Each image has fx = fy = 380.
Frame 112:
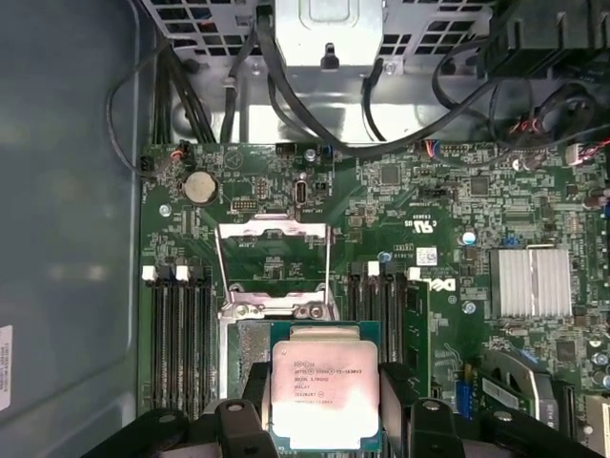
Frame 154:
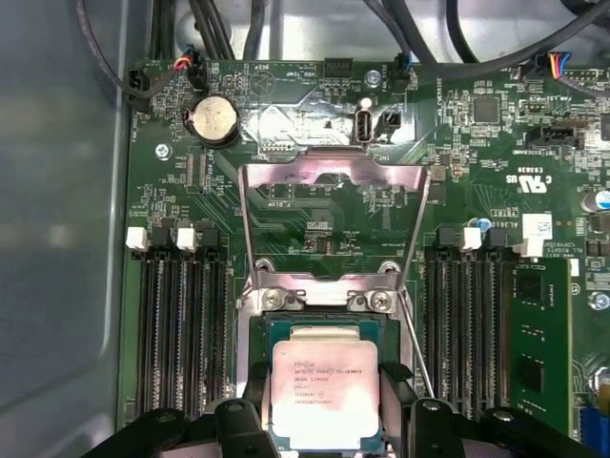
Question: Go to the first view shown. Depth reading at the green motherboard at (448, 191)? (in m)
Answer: About 0.244 metres from the camera.

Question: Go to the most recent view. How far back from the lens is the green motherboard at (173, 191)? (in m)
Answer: Maybe 0.170 metres.

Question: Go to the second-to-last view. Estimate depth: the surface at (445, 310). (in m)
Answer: About 0.240 metres.

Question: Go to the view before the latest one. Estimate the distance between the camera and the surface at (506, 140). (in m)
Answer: Its depth is about 0.243 metres.

